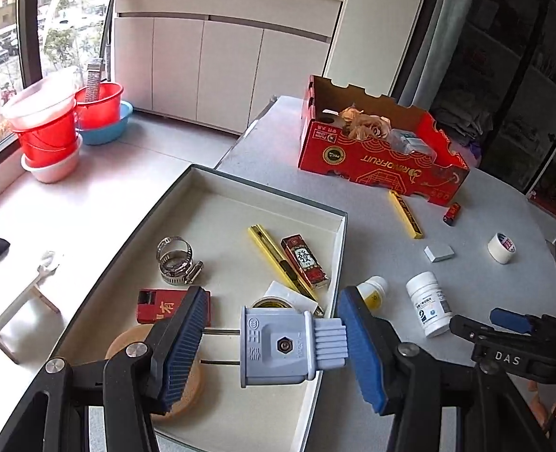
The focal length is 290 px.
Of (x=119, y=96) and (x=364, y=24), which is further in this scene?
(x=119, y=96)

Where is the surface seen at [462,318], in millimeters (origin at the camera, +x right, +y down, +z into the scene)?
(177, 89, 230)

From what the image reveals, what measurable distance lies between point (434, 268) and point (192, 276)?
313 millimetres

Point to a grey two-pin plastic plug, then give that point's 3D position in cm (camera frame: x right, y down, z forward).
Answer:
(279, 345), at (0.1, 4.3, 10.0)

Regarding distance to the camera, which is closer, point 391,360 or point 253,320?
point 391,360

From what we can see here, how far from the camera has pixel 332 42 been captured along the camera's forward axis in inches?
38.99

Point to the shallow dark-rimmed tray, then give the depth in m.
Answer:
(272,418), 0.204 m

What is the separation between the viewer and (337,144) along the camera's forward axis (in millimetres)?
416

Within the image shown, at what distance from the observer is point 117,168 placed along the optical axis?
116.8 centimetres

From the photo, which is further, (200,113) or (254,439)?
(200,113)

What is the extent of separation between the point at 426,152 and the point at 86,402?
534 mm

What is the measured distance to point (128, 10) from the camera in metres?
1.038

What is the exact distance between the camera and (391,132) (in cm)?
49.1

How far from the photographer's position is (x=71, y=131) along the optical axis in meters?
1.000

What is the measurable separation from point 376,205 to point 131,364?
421 mm

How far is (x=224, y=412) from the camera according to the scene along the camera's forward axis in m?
0.199

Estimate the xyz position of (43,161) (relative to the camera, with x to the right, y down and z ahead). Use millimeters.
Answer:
(-1001, -271, 930)

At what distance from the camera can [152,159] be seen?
1255 mm

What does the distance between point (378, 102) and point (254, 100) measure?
823mm
